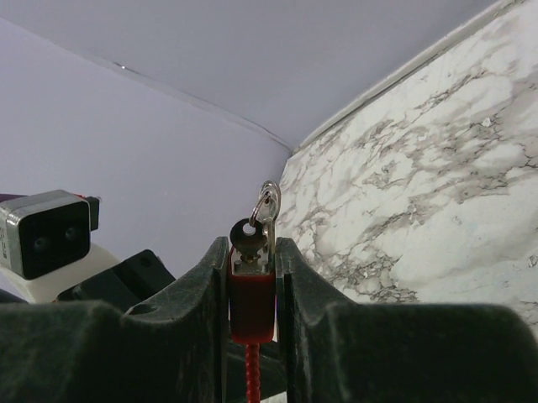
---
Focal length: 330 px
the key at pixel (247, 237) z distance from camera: 123 millimetres
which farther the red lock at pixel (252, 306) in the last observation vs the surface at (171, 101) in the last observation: The surface at (171, 101) in the last observation
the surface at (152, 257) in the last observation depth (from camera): 217 millimetres
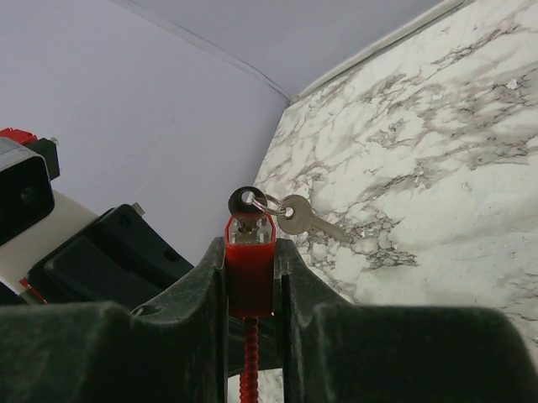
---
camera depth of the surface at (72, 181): 690 millimetres
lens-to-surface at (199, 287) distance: 89 millimetres
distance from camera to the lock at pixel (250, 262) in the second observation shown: 114 millimetres
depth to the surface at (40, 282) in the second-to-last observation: 185 millimetres
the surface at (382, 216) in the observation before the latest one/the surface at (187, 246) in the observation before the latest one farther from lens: The surface at (187, 246) in the observation before the latest one
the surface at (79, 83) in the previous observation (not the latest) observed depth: 766 millimetres
